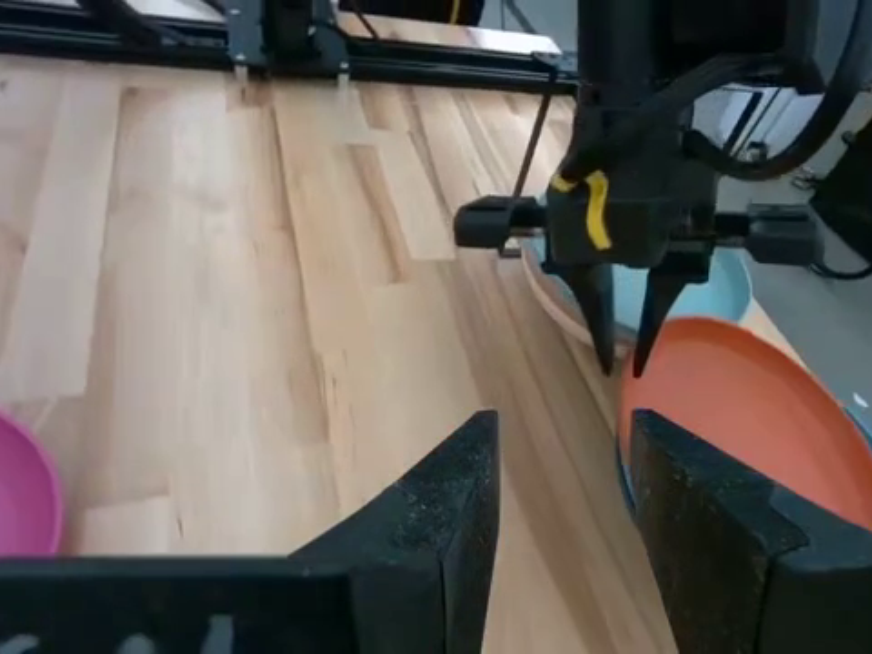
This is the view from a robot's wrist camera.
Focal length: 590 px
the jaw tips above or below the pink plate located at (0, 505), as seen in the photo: above
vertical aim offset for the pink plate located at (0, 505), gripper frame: 139 mm down
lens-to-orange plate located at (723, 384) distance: 427 mm
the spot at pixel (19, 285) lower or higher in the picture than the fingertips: higher
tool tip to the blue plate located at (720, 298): 419 mm
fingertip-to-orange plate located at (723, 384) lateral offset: 140 mm right
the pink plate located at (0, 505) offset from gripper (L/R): 284 mm left
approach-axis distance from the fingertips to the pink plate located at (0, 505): 161 mm
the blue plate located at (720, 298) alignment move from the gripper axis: 160 mm right / 92 mm down
